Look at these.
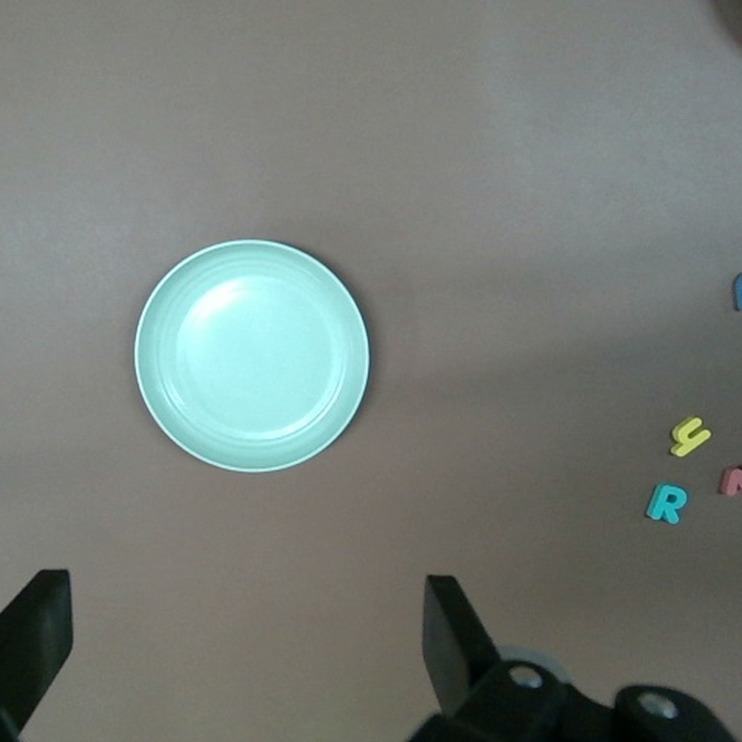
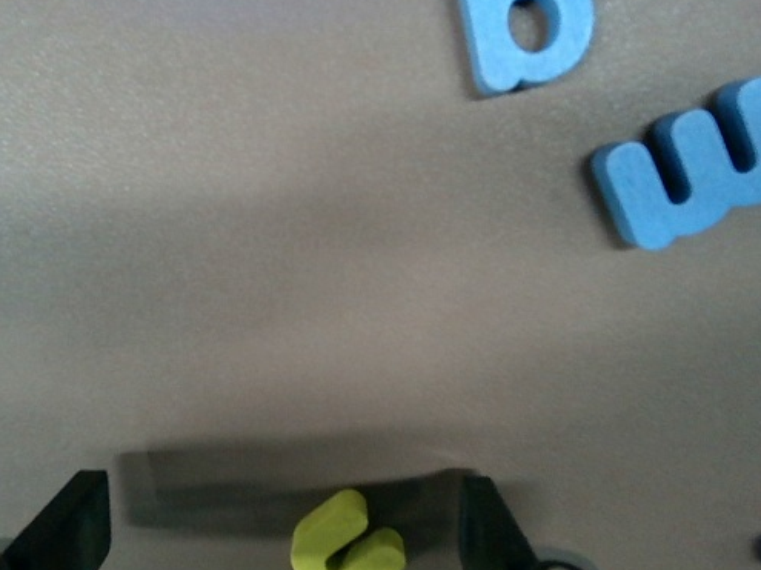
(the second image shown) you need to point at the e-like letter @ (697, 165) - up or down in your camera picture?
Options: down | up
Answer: up
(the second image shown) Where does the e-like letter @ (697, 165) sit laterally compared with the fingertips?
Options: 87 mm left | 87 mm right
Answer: 87 mm right
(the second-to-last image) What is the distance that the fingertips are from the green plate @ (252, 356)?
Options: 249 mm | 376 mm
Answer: 376 mm
